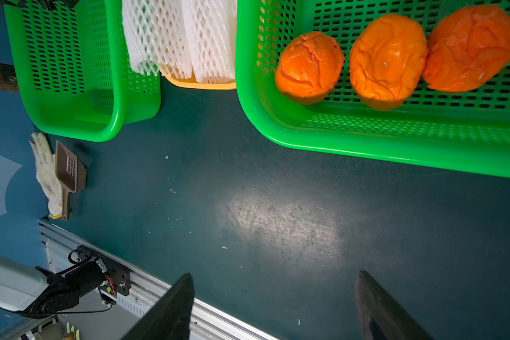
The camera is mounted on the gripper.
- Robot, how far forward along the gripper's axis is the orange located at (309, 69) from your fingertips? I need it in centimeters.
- The forward offset of the orange located at (309, 69) from the gripper's fingertips along the tool axis is 15.5 cm.
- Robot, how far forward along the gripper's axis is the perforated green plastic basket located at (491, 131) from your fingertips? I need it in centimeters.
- The forward offset of the perforated green plastic basket located at (491, 131) from the gripper's fingertips along the tool axis is 11.8 cm.
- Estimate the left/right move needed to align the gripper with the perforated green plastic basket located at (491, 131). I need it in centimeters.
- To be in line with the perforated green plastic basket located at (491, 131), the fingertips should slide 19.7 cm right.
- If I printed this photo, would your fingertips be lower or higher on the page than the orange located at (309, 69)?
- In the photo, the fingertips appear lower than the orange located at (309, 69).
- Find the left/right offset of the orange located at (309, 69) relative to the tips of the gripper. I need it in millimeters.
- The left/right displacement of the orange located at (309, 69) relative to the tool tip is 36 mm right.
